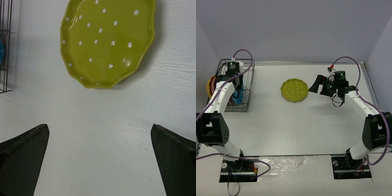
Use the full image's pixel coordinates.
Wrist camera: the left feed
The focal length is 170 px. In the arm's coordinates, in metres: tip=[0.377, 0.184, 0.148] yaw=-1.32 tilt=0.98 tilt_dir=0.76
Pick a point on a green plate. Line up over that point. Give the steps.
Green plate: pixel (106, 39)
Spot straight below the gripper: (154, 113)
Gap right in the image ≈ -0.078 m
Gap up in the image ≈ 0.125 m
Image right, in the arm's axes = (cos(yaw), sin(yaw)) = (cos(-1.32), sin(-1.32)) = (0.248, -0.969)
Image up, in the arm's axes = (-sin(yaw), cos(yaw)) = (0.969, 0.248)
Move = gap right × image right + gap up × image up = -0.078 × (0.248, -0.969) + 0.125 × (0.969, 0.248) = (0.102, 0.107) m
New position = tip + move = (0.377, 0.184) + (0.102, 0.107) = (0.479, 0.291) m
Length of the move = √(0.102² + 0.107²) = 0.148 m
Lined up to begin with (within 0.02 m)? 0.148 ≥ 0.02, so no
